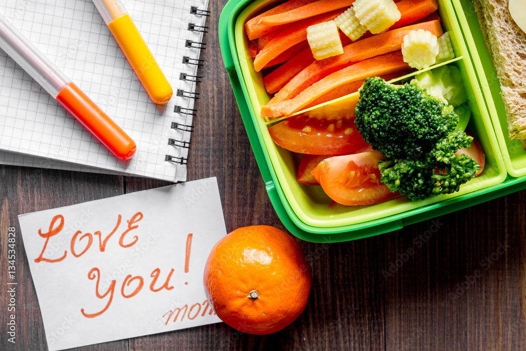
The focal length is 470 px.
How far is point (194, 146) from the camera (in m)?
0.308
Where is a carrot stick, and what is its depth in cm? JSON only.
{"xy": [353, 57], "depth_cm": 26.2}
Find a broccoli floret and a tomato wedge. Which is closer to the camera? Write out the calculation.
Broccoli floret: at (414, 139), depth ≈ 24.1 cm
Tomato wedge: at (317, 136), depth ≈ 26.8 cm
Compare the depths: 24.1 < 26.8
Closer: broccoli floret
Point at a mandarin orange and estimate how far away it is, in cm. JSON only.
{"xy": [257, 279], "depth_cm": 26.1}
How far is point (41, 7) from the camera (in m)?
0.303
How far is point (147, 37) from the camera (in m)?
0.303
